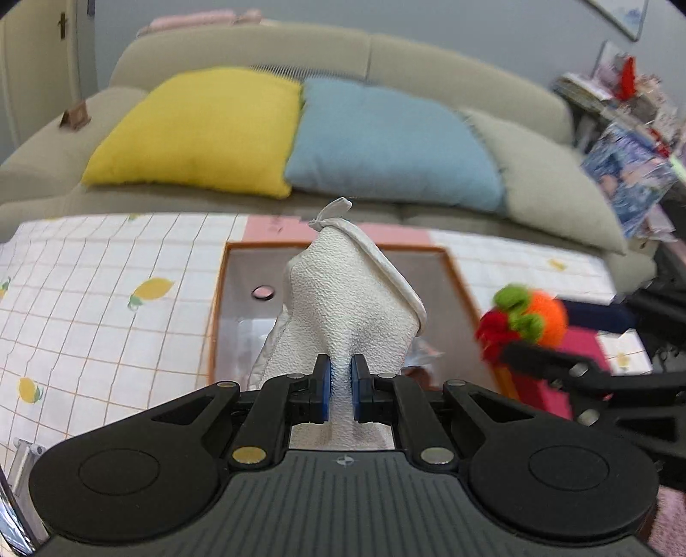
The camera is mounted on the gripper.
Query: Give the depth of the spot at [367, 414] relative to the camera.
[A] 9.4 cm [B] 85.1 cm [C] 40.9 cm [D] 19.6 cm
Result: A
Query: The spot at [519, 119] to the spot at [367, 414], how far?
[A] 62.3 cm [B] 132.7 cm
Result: B
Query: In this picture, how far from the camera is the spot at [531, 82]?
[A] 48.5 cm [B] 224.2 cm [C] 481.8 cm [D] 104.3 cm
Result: D
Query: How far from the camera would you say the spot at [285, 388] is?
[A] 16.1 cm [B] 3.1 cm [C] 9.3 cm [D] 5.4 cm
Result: C
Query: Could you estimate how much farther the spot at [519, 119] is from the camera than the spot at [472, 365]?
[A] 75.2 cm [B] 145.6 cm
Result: A
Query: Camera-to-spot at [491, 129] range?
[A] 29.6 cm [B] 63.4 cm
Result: B
